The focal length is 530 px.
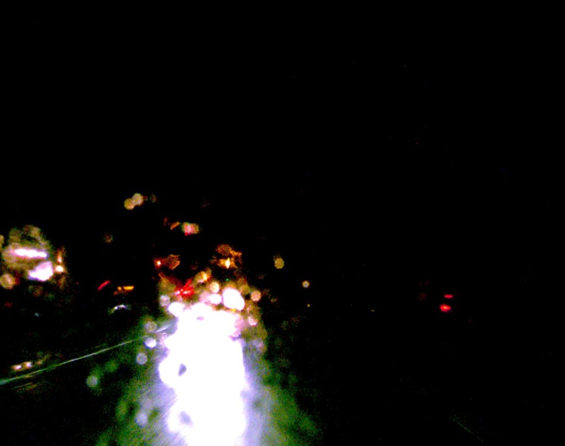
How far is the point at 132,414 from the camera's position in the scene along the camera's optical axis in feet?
22.3

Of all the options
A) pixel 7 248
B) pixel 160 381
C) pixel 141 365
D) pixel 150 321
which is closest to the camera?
pixel 160 381

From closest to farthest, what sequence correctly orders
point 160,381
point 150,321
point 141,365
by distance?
point 160,381 → point 141,365 → point 150,321

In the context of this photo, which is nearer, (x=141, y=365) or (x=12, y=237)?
(x=141, y=365)

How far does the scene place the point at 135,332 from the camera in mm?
23091

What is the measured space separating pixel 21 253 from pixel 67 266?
5053 mm

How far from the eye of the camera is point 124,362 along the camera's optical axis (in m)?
12.9

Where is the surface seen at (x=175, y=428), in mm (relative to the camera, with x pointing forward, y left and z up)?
(6182, 1336, -2464)

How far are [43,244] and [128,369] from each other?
91.4ft

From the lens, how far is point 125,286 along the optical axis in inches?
2210

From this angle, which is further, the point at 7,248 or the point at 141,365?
the point at 7,248

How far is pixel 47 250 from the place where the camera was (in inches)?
1440

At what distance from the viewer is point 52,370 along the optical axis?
12.1 m

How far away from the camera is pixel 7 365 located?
12.9m

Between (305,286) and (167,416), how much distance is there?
38271 mm

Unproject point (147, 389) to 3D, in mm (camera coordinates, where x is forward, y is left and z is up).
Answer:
(8758, 2352, -2794)

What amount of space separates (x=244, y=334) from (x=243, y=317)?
104cm

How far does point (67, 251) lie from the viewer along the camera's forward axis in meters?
38.8

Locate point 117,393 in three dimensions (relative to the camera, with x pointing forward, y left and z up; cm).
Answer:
(863, 282, -282)

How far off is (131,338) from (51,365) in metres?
10.4

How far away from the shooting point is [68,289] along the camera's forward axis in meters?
38.5

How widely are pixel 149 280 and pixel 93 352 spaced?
13179 millimetres
